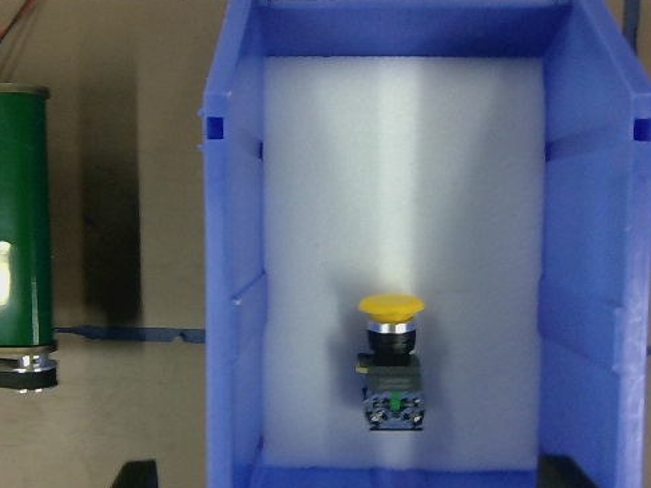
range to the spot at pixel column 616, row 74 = 29.3 centimetres
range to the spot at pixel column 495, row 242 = 38.8 centimetres
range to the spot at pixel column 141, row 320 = 42.7 centimetres
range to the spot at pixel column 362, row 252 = 39.1 centimetres
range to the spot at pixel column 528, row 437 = 39.5 centimetres
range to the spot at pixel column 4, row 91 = 35.2 centimetres
